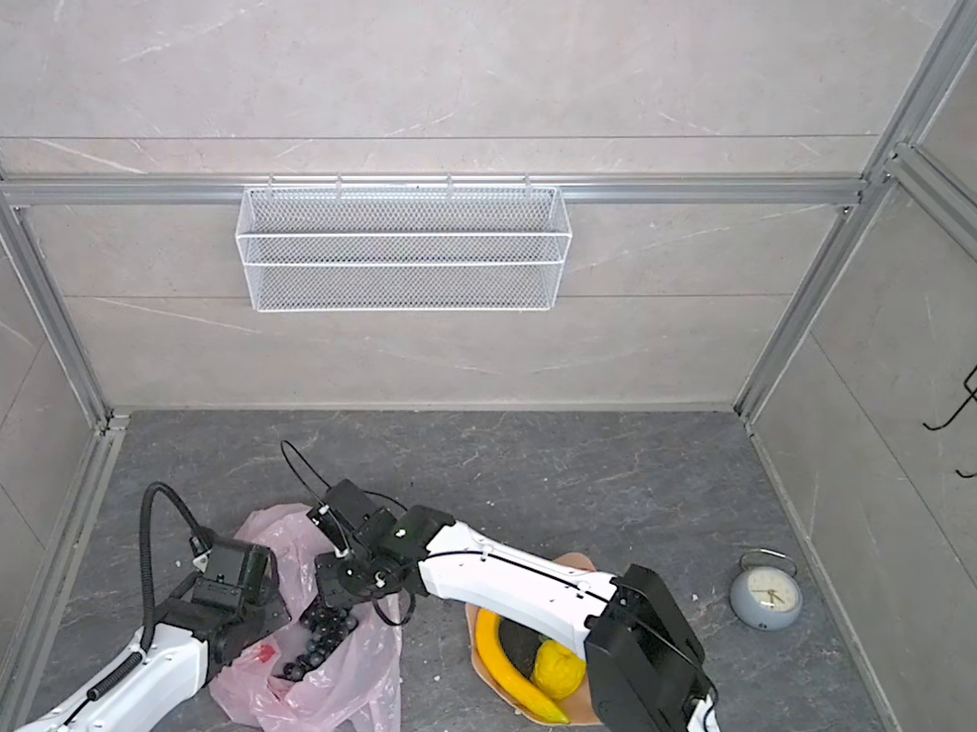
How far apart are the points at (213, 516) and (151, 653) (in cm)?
52.5
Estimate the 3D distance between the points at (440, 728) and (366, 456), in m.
0.473
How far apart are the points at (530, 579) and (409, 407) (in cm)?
68.4
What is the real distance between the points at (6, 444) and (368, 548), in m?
0.606
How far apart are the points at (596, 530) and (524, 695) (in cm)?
34.3
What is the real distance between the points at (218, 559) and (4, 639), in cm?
51.4
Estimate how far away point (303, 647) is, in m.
0.928
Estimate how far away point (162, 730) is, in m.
0.871
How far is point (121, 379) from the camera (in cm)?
121.8
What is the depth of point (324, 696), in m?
0.835
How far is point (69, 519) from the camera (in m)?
1.137
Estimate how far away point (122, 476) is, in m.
1.139
